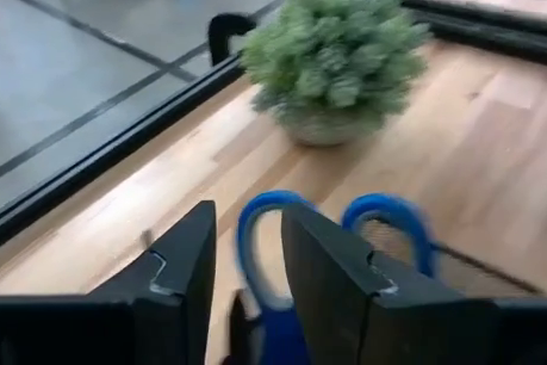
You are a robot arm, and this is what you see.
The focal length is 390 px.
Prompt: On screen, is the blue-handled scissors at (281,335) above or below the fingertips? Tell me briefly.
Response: The blue-handled scissors at (281,335) appears below the fingertips in the shot.

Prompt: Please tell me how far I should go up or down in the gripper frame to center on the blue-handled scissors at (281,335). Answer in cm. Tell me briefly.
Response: Move the gripper 6 cm down.

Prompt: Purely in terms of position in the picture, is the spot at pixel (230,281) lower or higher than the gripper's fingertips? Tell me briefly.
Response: The spot at pixel (230,281) is lower in the picture.

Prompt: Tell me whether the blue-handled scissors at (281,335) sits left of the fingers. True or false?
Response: False

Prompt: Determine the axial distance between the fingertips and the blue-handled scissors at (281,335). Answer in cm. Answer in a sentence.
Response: In the pointing direction, the distance still to close between the jaws and the blue-handled scissors at (281,335) is 2 cm.

